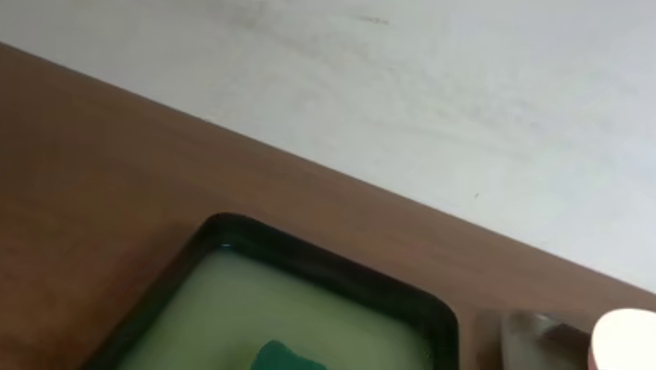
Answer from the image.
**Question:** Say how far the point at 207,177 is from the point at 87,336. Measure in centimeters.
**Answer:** 24

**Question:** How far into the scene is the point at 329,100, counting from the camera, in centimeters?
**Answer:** 63

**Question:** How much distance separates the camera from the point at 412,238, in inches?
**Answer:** 22

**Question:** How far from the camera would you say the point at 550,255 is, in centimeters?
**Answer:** 65

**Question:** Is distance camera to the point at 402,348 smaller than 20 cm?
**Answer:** No

